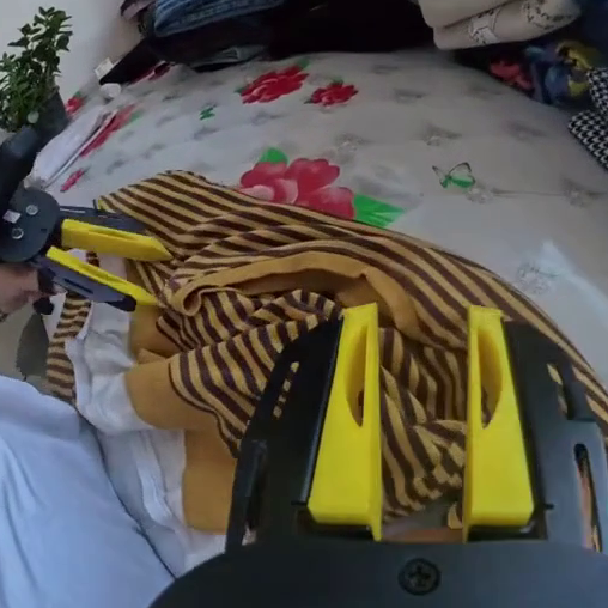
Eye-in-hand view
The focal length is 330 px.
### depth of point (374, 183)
About 0.408 meters.

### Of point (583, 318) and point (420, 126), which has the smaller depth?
Point (583, 318).

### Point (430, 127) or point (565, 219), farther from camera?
Point (430, 127) is more distant.

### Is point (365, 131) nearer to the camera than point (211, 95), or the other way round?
It's point (365, 131).

